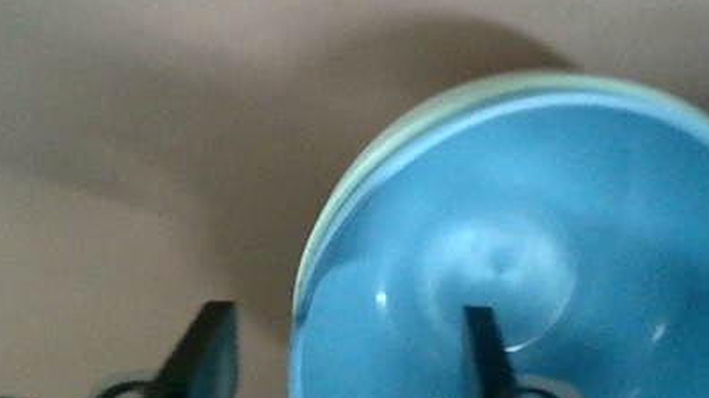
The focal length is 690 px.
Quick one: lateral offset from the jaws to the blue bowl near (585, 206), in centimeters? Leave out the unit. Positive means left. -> -7.0
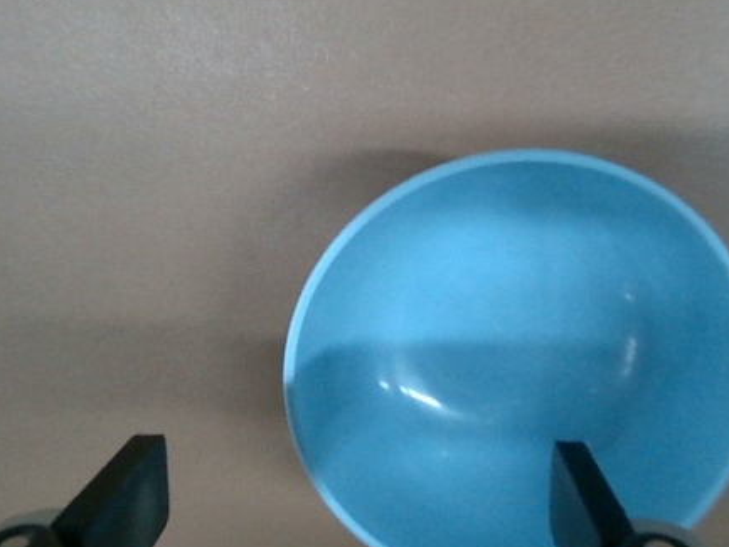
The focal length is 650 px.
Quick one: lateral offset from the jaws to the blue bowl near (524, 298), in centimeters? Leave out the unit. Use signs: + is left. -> -5.4
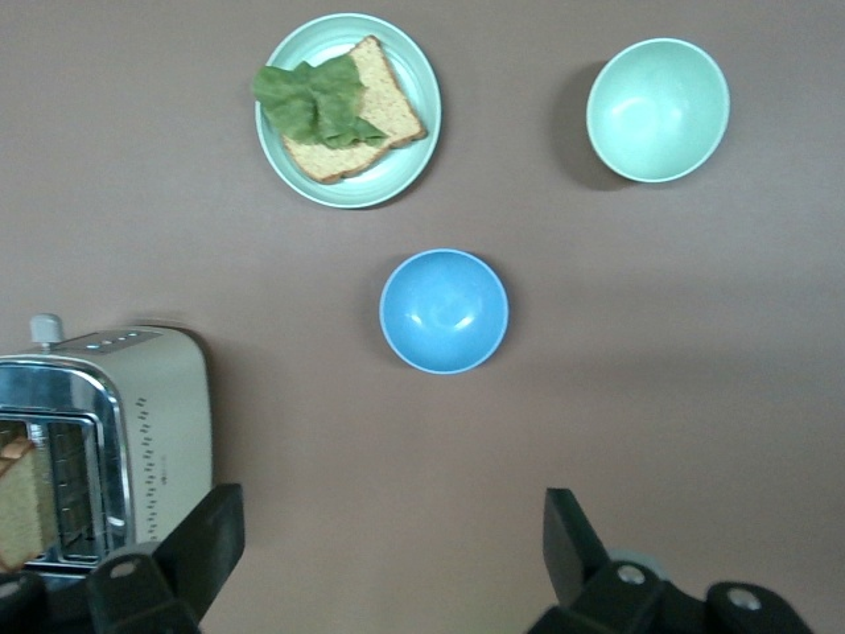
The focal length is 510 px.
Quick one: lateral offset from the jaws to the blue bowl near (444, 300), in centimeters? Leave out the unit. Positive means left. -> -3.0
